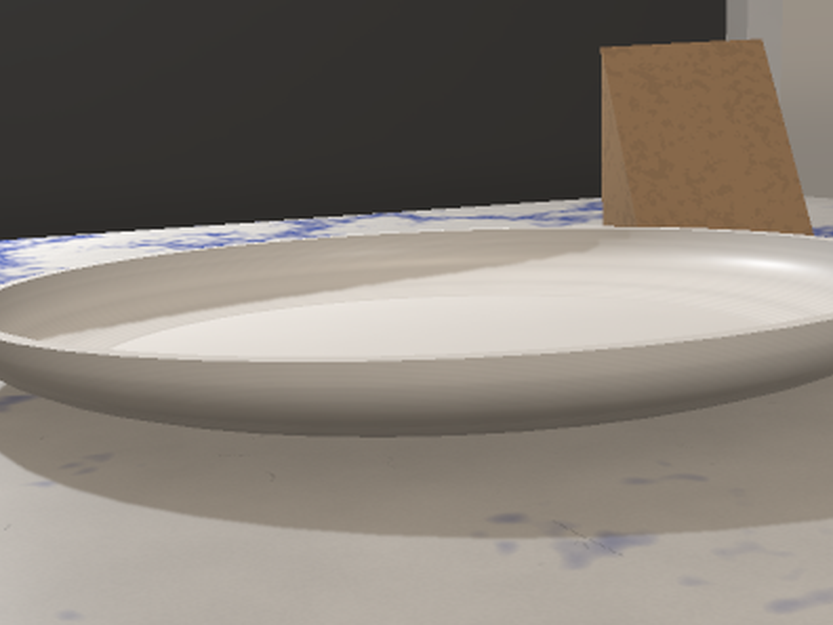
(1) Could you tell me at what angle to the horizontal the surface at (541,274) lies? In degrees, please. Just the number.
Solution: 26
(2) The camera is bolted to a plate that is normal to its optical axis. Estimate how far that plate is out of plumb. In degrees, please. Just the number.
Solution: 9
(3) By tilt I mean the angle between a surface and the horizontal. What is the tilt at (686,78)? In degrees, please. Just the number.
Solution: 56
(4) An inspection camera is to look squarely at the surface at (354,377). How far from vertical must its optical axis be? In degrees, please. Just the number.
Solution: 84
